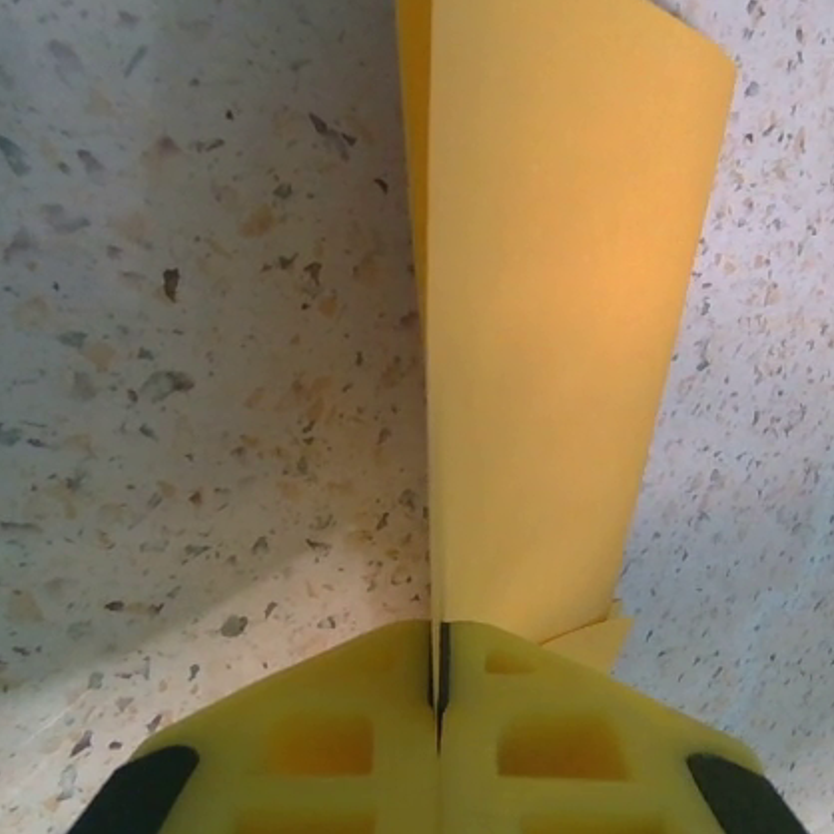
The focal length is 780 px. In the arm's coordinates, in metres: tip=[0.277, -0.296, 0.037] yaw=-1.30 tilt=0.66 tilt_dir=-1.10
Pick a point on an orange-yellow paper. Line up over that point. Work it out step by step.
Orange-yellow paper: pixel (565, 108)
Where the gripper would land: (334, 564)
Error right in the image ≈ 0.038 m
Error up in the image ≈ 0.062 m
Image right, in the arm's axes = (cos(yaw), sin(yaw)) = (cos(-1.30), sin(-1.30)) = (0.267, -0.964)
Image up, in the arm's axes = (-sin(yaw), cos(yaw)) = (0.964, 0.267)
Move = error right × image right + error up × image up = 0.038 × (0.267, -0.964) + 0.062 × (0.964, 0.267) = (0.070, -0.020) m
Goal = tip + move = (0.277, -0.296) + (0.070, -0.020) = (0.347, -0.316) m
Length of the move = √(0.070² + (-0.020)²) = 0.073 m
Lined up to begin with (within 0.02 m)? 0.073 ≥ 0.02, so no
